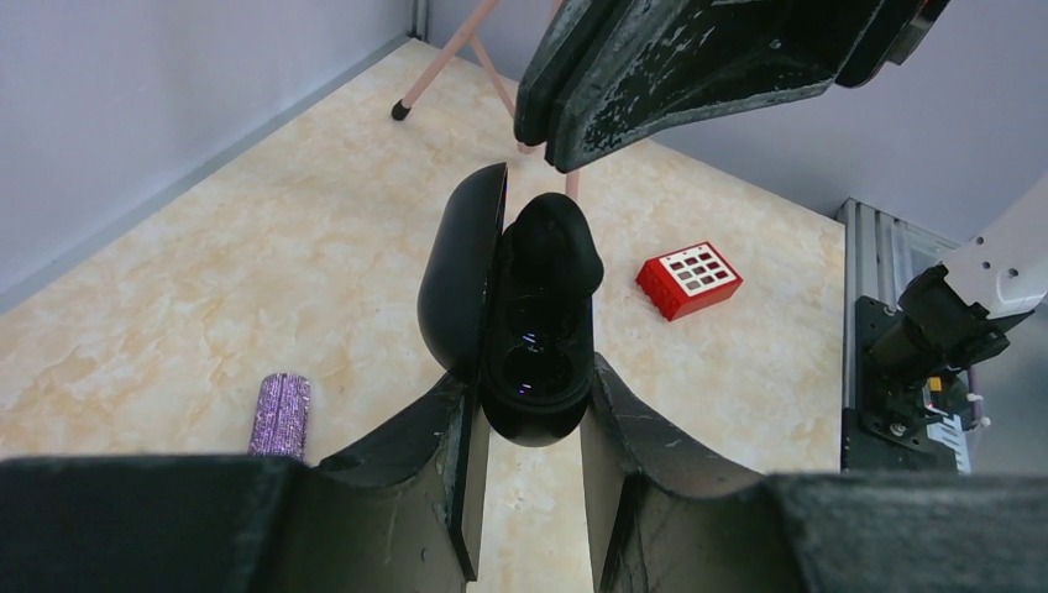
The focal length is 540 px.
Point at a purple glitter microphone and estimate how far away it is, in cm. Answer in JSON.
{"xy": [278, 433], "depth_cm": 37.9}
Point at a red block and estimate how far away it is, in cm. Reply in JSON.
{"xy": [688, 278], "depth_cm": 57.6}
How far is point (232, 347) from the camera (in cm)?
45.1
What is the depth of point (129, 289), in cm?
46.3
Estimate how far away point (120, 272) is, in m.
0.472
